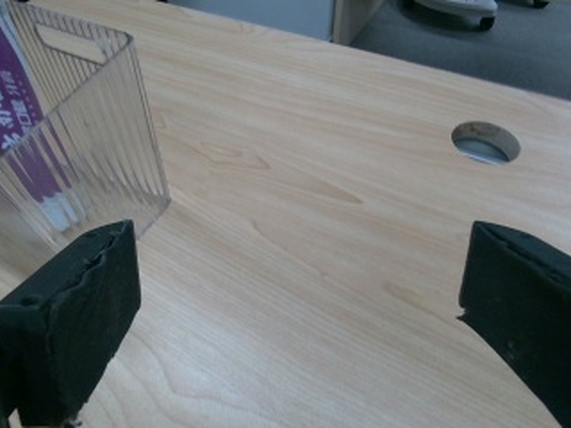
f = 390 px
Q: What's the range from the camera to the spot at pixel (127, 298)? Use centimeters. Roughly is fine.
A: 9
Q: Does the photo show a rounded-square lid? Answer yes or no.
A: no
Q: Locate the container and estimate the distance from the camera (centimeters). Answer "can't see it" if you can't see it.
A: (82, 156), 18 cm
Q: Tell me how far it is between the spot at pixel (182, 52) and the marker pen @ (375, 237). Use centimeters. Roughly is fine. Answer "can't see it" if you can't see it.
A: can't see it
